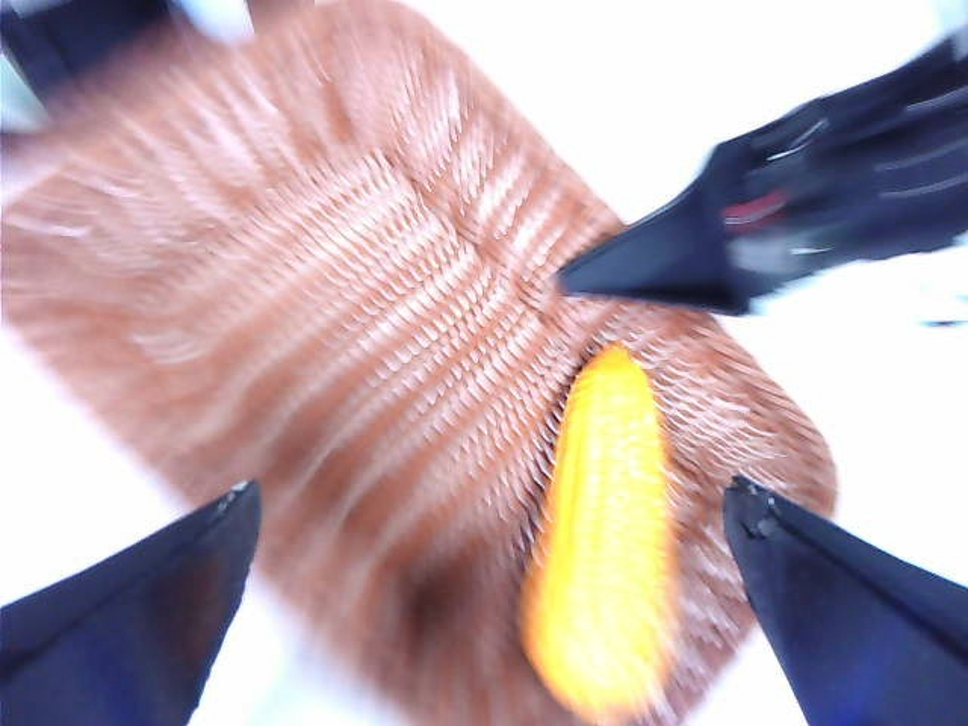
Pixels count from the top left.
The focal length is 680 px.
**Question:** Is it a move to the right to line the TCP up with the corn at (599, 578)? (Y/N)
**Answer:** Y

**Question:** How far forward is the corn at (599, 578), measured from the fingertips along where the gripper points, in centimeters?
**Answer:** Around 10.1 centimeters to go.

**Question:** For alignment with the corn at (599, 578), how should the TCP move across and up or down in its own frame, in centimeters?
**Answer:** The gripper should go 3.7 centimeters to the right and 8.9 centimeters down.

